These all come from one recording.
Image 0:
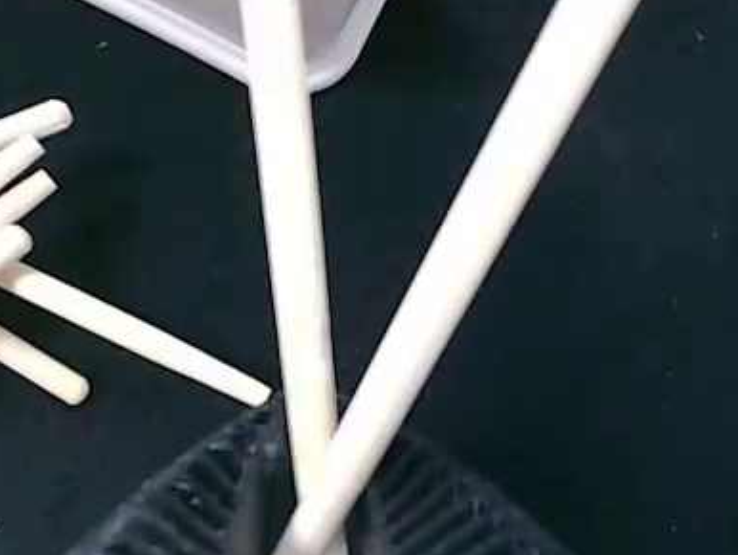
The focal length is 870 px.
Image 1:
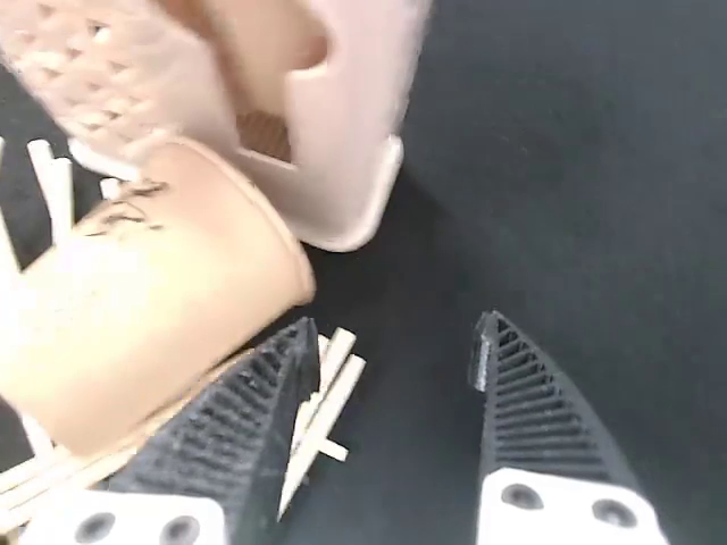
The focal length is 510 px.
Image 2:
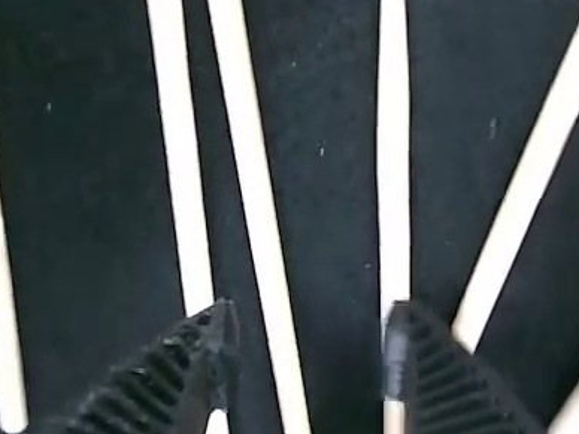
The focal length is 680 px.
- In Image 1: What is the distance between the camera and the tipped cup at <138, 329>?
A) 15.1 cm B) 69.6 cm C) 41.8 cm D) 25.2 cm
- A) 15.1 cm
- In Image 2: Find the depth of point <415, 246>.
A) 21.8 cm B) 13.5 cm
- B) 13.5 cm
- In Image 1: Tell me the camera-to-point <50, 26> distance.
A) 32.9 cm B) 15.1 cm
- B) 15.1 cm
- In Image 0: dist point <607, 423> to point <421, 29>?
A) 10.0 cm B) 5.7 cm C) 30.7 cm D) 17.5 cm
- A) 10.0 cm
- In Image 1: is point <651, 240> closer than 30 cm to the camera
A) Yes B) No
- A) Yes
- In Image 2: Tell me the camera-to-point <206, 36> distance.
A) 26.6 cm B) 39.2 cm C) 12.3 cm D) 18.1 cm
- C) 12.3 cm
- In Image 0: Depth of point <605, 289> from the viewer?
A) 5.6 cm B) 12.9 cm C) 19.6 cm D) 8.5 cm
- C) 19.6 cm
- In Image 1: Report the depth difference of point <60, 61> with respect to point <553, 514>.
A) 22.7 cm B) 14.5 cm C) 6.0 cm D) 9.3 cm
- D) 9.3 cm
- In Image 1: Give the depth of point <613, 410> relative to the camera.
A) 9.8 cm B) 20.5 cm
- B) 20.5 cm
